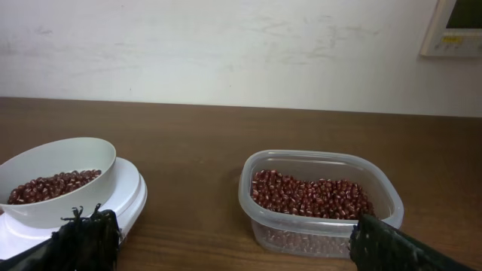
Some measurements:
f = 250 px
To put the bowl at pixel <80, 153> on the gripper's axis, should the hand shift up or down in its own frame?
Down

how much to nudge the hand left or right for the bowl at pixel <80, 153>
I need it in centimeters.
Left: 20.8 cm

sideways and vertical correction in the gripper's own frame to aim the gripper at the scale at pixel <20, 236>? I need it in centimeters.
Left: 22.3 cm, then down: 12.6 cm

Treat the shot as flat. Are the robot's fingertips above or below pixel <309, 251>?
Above

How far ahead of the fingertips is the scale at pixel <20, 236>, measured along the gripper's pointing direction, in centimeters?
10.8 cm

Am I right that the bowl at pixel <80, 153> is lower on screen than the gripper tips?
No

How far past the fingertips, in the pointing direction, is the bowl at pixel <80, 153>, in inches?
8.1 in

